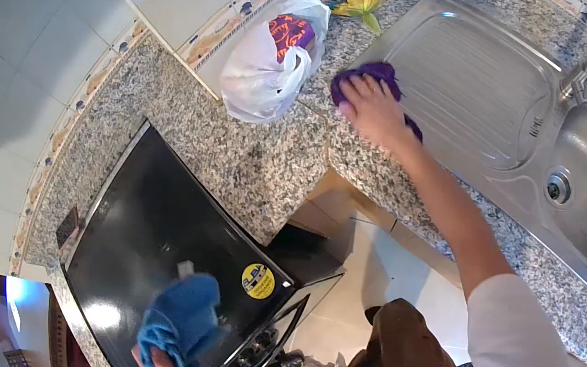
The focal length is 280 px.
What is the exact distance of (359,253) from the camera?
1.211 metres

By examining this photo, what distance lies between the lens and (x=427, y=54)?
50.9 centimetres

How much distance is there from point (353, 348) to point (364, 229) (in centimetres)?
58.8

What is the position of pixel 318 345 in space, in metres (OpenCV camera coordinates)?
(0.088, 0.764, 1.154)

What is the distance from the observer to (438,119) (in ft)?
1.539

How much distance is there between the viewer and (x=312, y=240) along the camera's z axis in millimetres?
1183

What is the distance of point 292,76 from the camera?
0.394 metres

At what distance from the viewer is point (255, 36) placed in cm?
44.6

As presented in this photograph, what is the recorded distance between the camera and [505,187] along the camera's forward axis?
1.277ft

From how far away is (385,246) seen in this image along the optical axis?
1159 mm

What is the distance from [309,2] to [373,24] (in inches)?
7.69

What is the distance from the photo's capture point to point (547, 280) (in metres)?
0.317

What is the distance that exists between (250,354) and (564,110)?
886mm

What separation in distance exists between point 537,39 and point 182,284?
89.9cm

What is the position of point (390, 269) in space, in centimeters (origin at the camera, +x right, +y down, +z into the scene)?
(42.3, 39.2, 115.1)

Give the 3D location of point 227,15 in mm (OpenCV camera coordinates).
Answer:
(-141, -321, 464)
